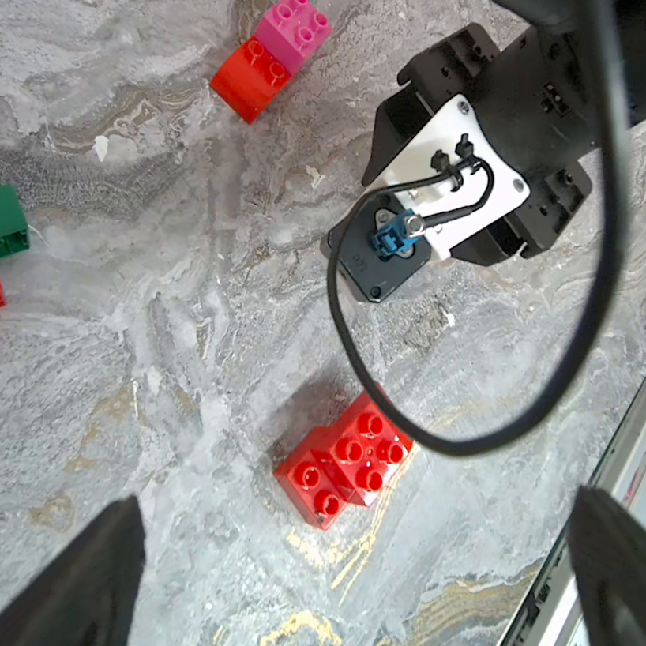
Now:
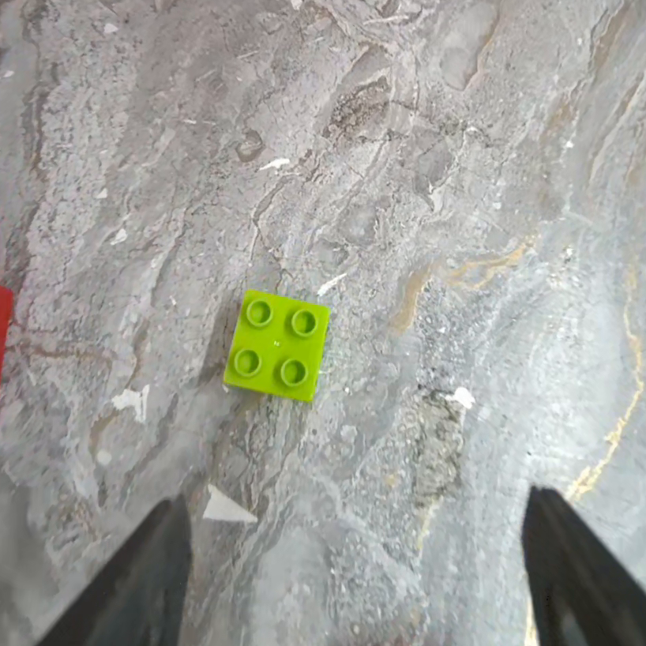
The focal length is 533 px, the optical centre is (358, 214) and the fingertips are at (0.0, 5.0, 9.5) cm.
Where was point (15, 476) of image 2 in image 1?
[247, 153]
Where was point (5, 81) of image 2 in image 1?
out of view
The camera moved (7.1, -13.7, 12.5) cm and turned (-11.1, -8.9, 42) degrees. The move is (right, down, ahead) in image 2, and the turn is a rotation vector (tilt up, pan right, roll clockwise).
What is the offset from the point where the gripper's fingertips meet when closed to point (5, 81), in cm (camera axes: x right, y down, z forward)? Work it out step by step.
In image 1: out of view, so can't triangulate
Depth ≈ 23.0 cm
Right of the camera ≈ -15.3 cm
Down from the camera ≈ -5.4 cm
From the fingertips = (right, down, depth) − fingertips = (-15.3, -5.4, 23.0) − (0.0, 5.0, 9.5) = (-15.3, -10.4, 13.5) cm
Is that point where the fingertips would close? no
